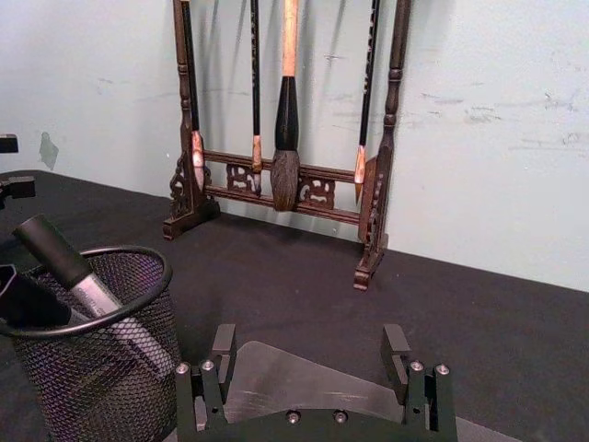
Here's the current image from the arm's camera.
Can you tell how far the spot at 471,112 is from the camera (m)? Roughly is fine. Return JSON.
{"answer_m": 0.36}

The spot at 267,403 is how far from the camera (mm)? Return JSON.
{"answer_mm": 238}

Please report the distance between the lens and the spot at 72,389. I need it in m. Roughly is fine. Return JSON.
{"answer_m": 0.18}

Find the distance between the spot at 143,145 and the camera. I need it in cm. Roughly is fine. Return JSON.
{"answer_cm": 59}

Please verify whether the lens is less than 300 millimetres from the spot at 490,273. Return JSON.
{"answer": false}

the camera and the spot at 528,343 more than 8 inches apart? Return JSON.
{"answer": true}

